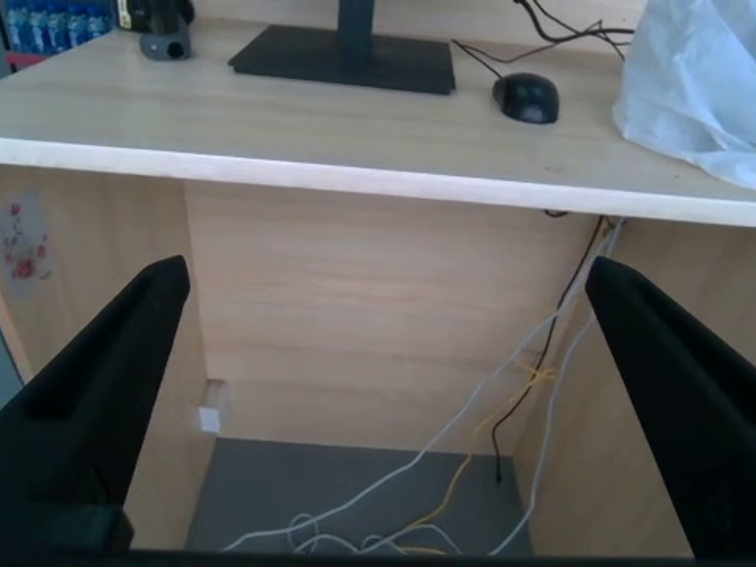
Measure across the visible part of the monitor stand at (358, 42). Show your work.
Actual size: about 21.1 cm
Edge pixels: (264, 32), (448, 52)
Apparent size = sqrt((448 - 264)^2 + (52 - 32)^2) = 185 px
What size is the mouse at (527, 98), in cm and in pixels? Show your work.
Actual size: about 5.3 cm
Edge pixels: (495, 98), (558, 98)
Apparent size = 558 - 495 = 63 px
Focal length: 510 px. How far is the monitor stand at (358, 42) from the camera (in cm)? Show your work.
Distance from the camera = focal length * actual size / apparent size = 510 * 21.1 / 185 = 58.2 cm
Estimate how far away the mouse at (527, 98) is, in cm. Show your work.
Distance from the camera = focal length * actual size / apparent size = 510 * 5.3 / 63 = 42.9 cm
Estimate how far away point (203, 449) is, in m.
1.104
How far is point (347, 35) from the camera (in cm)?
54.6
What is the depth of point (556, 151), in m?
0.391
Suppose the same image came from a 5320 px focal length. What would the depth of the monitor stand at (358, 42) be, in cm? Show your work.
Distance from the camera = focal length * actual size / apparent size = 5320 * 21.1 / 185 = 606.8 cm
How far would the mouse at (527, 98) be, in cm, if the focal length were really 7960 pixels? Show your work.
Distance from the camera = focal length * actual size / apparent size = 7960 * 5.3 / 63 = 669.7 cm
